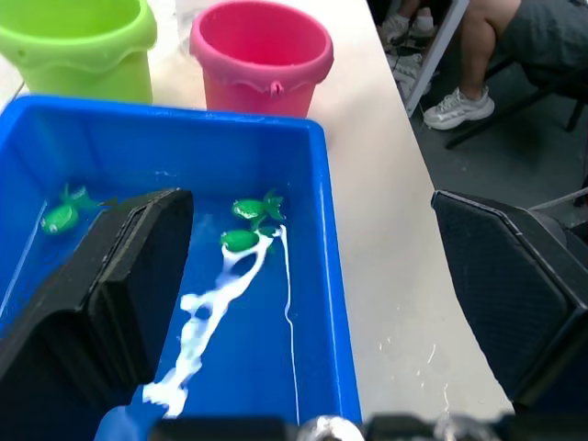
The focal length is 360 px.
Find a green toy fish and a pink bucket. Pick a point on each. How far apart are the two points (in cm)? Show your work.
Green toy fish: pixel (62, 218), depth ≈ 23.2 cm
Pink bucket: pixel (240, 34), depth ≈ 30.8 cm
Gap in the image plane ≈ 18.9 cm
Depth gap = 30.8 - 23.2 = 7.6 cm
Total distance = √(gap in the image plane² + depth gap²) = √(18.9² + 7.6²) = 20.4 cm
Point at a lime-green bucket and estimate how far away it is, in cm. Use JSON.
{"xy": [72, 48], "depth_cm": 22.3}
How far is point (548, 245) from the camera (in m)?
0.064
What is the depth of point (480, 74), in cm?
120.2
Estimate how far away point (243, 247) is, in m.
0.246
